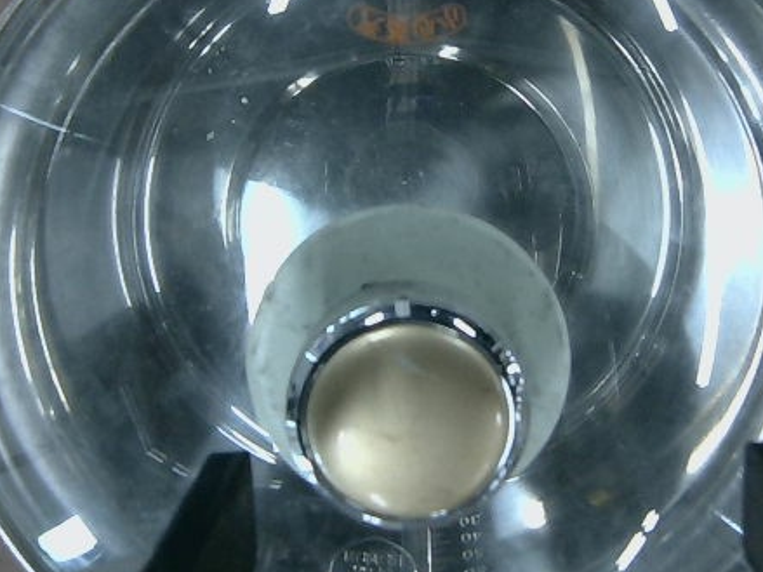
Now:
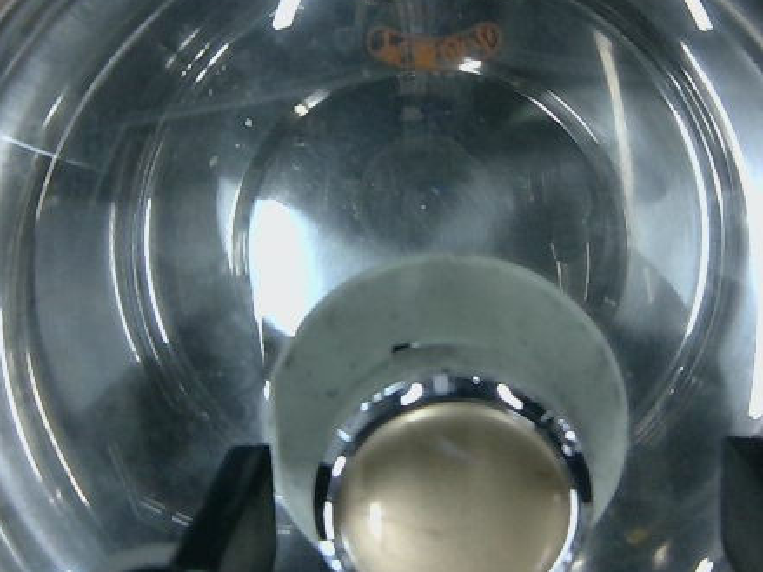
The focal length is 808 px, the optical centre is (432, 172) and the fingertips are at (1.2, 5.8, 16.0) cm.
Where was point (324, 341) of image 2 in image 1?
[301, 279]
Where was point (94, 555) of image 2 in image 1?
[92, 491]
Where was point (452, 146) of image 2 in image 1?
[433, 129]
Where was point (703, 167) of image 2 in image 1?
[665, 153]
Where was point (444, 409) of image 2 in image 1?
[403, 331]
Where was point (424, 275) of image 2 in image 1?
[392, 222]
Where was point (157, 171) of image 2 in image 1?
[158, 142]
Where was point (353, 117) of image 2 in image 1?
[341, 98]
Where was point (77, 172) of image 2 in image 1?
[84, 143]
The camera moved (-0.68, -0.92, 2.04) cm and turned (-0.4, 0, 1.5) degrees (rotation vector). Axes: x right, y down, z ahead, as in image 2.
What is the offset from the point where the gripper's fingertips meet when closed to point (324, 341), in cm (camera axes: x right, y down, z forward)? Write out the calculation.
Match in image 1: (301, 279)
Lens distortion: small
With the camera's turn undone = (301, 279) rotated by (0.4, 0, -1.5) degrees = (304, 277)
Disparity in y = 277 - 341 = -64 px
Pixels from centre = 277 - 172 = 105 px
Depth = (focal length × move down - pixels from centre × move ahead) / disparity = (808 × (-0.92) - 105 × 2.04) / (-64) = (-743.36 - 214.2) / (-64) = -957.56 / (-64) = 15.0 cm
Right of the camera = (x - centre x) × depth / focal length = (324 - 432) × 15.0 / 808 = -2.0 cm
Down from the camera = (y - centre y) × depth / focal length = (341 - 172) × 15.0 / 808 = 3.1 cm
Offset = (right, down, depth) - fingertips = (-2.0, 3.1, 15.0) - (1.2, 5.8, 16.0) = (-3.2, -2.7, -1.0) cm
Would closing now pinch that exact spot? no
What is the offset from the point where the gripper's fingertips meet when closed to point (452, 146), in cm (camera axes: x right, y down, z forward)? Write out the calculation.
Match in image 1: (433, 129)
Lens distortion: small
With the camera's turn undone = (433, 129) rotated by (0.4, 0, -1.5) degrees = (432, 123)
Disparity in y = 123 - 146 = -23 px
Pixels from centre = 123 - 172 = -49 px
Depth = (focal length × move down - pixels from centre × move ahead) / disparity = (808 × (-0.92) - (-49) × 2.04) / (-23) = (-743.36 - (-99.96)) / (-23) = -643.4 / (-23) = 28.0 cm
Right of the camera = (x - centre x) × depth / focal length = (452 - 432) × 28.0 / 808 = 0.7 cm
Down from the camera = (y - centre y) × depth / focal length = (146 - 172) × 28.0 / 808 = -0.9 cm
Offset = (right, down, depth) - fingertips = (0.7, -0.9, 28.0) - (1.2, 5.8, 16.0) = (-0.5, -6.7, 12.0) cm
Would closing now pinch that exact spot? no
